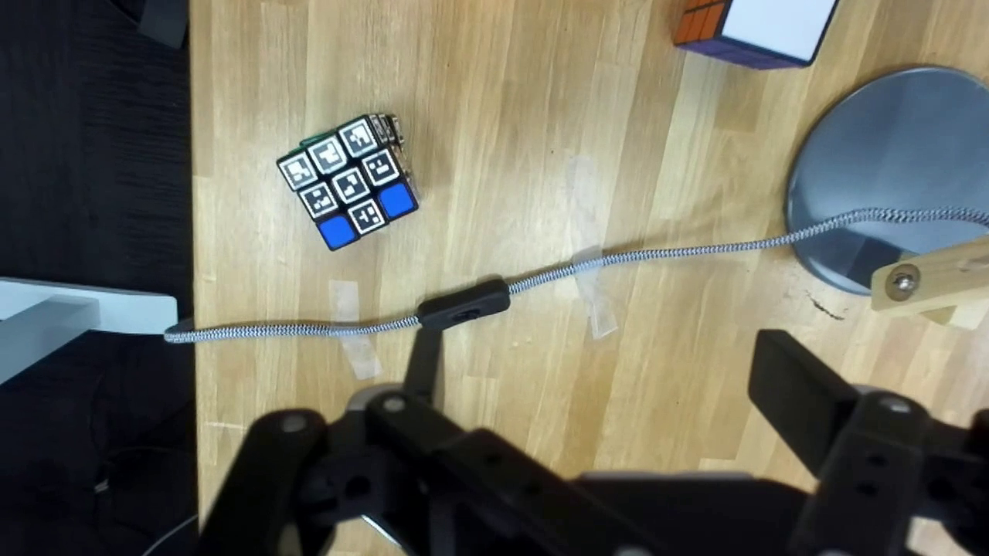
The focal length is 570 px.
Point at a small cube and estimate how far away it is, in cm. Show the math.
Position in the image: (757, 33)
Edges: (676, 34), (824, 34)
Span in the image = 824 - 676 = 148 px
True span ≈ 7.5 cm
Distance from the camera = focal length · true span / span in the image = 570 · 7.5 / 148 = 28.9 cm
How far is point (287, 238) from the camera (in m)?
0.357
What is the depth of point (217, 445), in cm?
40.1
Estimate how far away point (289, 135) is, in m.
0.337
